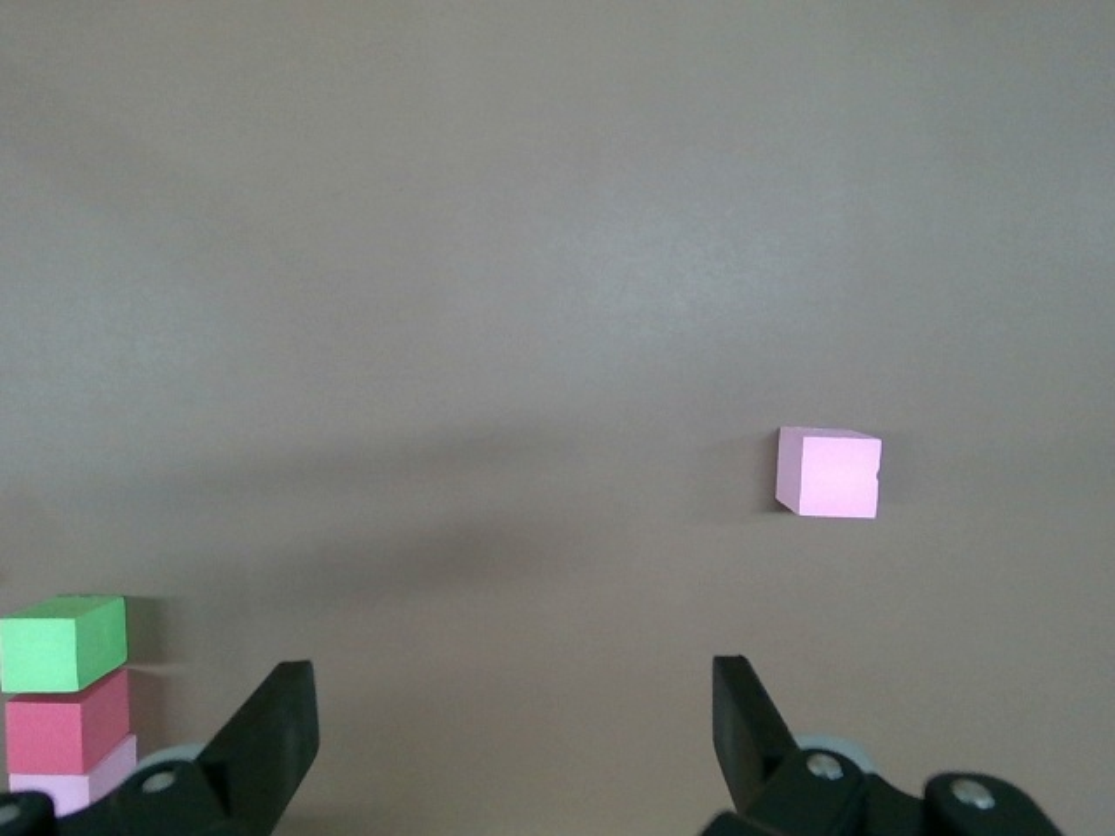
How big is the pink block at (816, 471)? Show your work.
Real span ≈ 7.4 cm
Edges: (777, 469), (876, 476)
Apparent span = √((876 - 777)² + (476 - 469)²) = 99 px
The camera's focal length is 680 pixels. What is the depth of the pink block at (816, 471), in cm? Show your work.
Depth = focal length · real span / apparent span = 680 · 7.4 / 99 = 50.8 cm
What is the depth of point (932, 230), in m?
0.54
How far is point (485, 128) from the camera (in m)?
0.54
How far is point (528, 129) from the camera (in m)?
0.54
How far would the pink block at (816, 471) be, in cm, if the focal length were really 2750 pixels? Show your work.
Depth = focal length · real span / apparent span = 2750 · 7.4 / 99 = 205.6 cm
